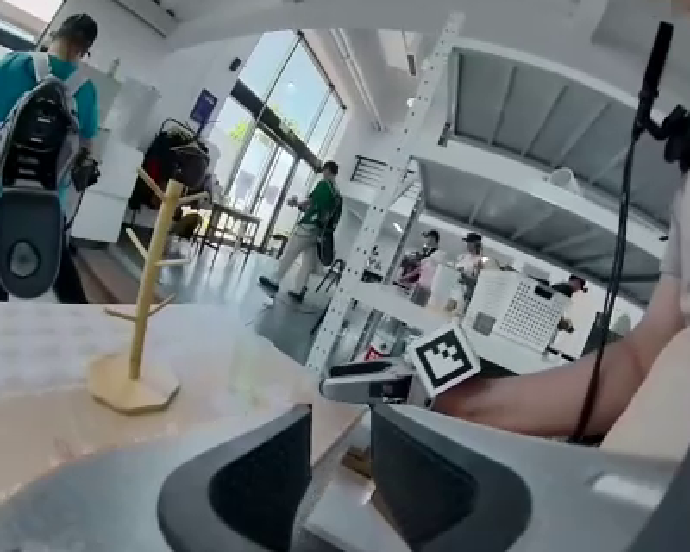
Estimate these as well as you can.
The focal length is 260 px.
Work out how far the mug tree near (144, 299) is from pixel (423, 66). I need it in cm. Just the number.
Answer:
553
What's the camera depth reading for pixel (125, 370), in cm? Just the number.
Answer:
36
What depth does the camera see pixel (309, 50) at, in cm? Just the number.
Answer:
421
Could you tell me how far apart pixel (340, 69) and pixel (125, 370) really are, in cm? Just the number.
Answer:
631
